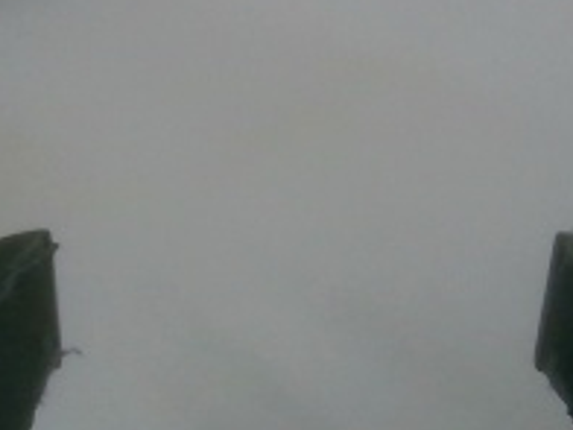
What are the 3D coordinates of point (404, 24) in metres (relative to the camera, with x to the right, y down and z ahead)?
(0.058, -0.094, 0.320)

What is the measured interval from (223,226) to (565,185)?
116mm

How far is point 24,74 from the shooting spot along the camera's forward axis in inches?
11.77

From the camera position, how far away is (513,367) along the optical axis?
0.169 meters

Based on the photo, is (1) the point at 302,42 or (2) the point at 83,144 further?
(1) the point at 302,42

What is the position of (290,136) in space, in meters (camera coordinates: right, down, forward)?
(0.001, -0.031, 0.248)

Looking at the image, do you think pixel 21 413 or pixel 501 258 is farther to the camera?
pixel 501 258

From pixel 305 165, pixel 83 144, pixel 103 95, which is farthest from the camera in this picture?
pixel 103 95

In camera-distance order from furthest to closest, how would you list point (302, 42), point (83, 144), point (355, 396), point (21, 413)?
point (302, 42), point (83, 144), point (355, 396), point (21, 413)

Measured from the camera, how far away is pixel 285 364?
0.556 feet

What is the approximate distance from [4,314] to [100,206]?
0.492ft

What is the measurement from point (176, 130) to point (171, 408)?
129 millimetres

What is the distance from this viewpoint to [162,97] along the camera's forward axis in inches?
10.99

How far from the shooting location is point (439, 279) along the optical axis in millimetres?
192

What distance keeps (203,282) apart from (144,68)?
0.145 m

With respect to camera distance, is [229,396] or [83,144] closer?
[229,396]

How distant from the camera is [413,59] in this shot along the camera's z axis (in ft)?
0.948

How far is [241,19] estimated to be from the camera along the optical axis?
13.10 inches

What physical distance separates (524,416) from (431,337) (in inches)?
1.19

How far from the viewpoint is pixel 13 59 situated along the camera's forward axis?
31.1 cm

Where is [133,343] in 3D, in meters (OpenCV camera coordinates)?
(-0.044, 0.037, 0.177)

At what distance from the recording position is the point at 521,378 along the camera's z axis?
0.166m
